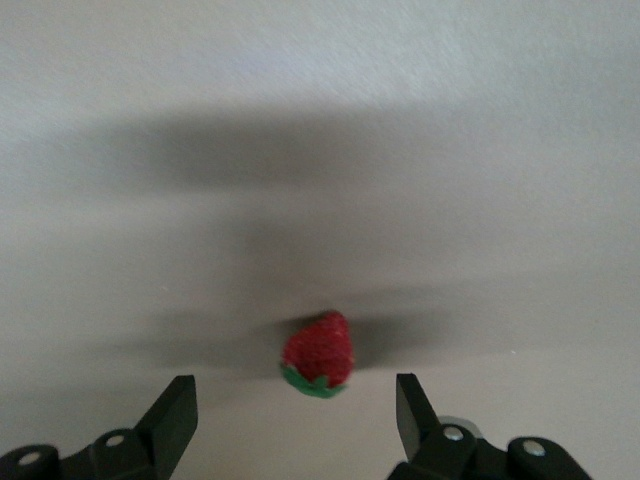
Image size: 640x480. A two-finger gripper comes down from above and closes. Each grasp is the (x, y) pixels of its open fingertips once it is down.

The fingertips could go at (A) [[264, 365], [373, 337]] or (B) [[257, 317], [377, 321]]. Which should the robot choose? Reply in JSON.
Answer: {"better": "A", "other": "slips"}

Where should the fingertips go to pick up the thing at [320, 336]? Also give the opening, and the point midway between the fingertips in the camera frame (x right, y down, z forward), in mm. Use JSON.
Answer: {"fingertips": [[258, 350], [374, 353]], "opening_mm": 55, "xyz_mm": [-3, 52, 183]}

